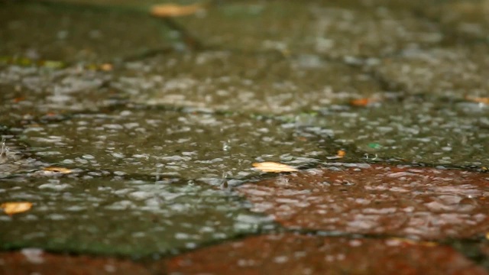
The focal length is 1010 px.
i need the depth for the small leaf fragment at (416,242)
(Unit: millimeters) 654 millimeters
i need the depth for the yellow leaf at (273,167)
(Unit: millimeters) 760 millimeters
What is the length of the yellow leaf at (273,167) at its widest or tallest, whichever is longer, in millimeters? 34 millimeters
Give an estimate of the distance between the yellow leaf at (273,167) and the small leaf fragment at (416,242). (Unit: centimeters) 14.5 centimeters
